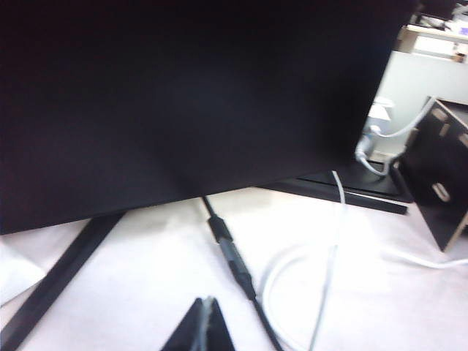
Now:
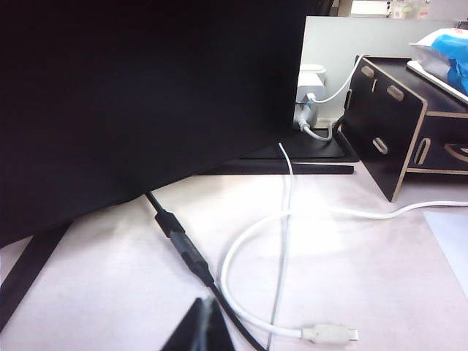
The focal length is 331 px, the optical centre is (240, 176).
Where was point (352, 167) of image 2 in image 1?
[405, 208]
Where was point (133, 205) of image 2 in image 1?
[186, 205]
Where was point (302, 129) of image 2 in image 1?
[358, 159]
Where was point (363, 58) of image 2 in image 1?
[435, 100]
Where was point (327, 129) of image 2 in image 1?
[382, 164]
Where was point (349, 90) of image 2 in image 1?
[414, 129]
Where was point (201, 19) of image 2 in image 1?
[294, 41]
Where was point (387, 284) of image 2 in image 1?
[431, 337]
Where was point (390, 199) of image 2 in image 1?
[443, 249]
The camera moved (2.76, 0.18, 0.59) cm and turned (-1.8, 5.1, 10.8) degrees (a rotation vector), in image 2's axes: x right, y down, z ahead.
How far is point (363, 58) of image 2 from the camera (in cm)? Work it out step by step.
In image 1: (435, 100)
Lens distortion: small
Corrected for the turn = (435, 100) rotated by (1.8, -5.1, -10.8) degrees = (381, 61)
Shift in x = 381 - 363 = 18 px
Pixels from centre = 381 - 240 = 141 px
Depth = (focal length × move right - pixels from centre × move ahead) / shift = (331 × 2.76 - 141 × 0.59) / 18 = (913.56 - 83.19) / 18 = 830.37 / 18 = 46.1 cm
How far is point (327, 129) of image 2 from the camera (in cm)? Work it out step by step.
In image 1: (382, 164)
Lens distortion: small
Corrected for the turn = (382, 164) rotated by (1.8, -5.1, -10.8) degrees = (343, 131)
Shift in x = 343 - 327 = 16 px
Pixels from centre = 343 - 240 = 103 px
Depth = (focal length × move right - pixels from centre × move ahead) / shift = (331 × 2.76 - 103 × 0.59) / 16 = (913.56 - 60.77) / 16 = 852.79 / 16 = 53.3 cm
